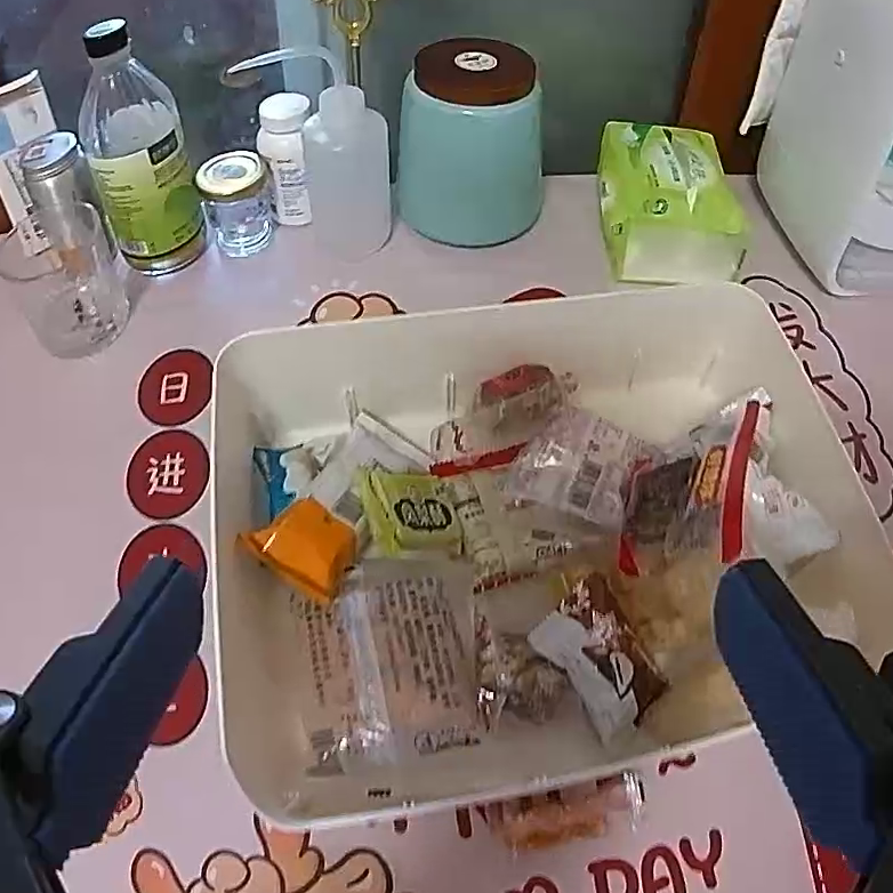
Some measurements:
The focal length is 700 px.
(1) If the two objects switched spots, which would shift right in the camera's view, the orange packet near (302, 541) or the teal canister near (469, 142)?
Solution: The orange packet
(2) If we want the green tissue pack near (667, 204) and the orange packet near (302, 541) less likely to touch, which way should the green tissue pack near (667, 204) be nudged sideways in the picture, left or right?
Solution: Right
